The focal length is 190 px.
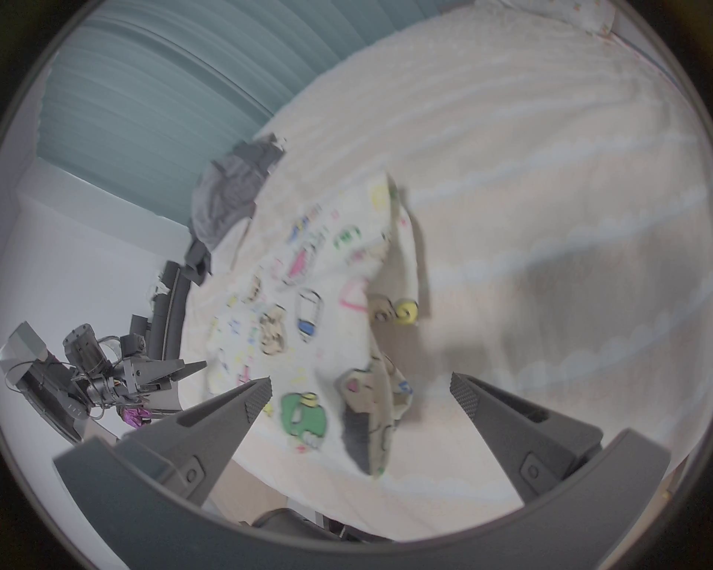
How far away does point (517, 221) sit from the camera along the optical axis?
0.108m

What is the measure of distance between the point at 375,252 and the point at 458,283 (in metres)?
0.061

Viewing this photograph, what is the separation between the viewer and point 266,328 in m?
0.165

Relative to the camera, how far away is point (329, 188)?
0.808 feet

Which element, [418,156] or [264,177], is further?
[264,177]

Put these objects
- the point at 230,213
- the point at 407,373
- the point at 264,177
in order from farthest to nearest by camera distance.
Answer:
1. the point at 264,177
2. the point at 230,213
3. the point at 407,373

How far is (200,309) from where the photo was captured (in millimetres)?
490

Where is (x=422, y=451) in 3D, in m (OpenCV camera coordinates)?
(0.047, 0.117, 0.105)

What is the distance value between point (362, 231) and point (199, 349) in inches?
21.83

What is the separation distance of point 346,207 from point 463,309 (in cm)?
12.1

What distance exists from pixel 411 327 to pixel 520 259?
90mm

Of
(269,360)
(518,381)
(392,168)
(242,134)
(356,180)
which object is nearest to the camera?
(518,381)

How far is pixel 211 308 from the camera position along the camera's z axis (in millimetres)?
422

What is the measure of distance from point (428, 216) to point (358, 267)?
81 millimetres

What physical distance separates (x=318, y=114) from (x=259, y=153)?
0.619 ft

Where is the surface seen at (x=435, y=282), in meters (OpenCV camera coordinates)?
(0.057, -0.002, 0.132)

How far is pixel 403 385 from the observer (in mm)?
108

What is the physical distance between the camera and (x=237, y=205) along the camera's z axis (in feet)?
1.352

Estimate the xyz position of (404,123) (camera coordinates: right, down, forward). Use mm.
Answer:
(63, -210, 199)

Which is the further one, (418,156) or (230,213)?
(230,213)

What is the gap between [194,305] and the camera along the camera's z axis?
0.552m

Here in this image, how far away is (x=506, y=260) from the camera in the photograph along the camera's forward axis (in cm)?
10.8

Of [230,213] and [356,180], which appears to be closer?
[356,180]
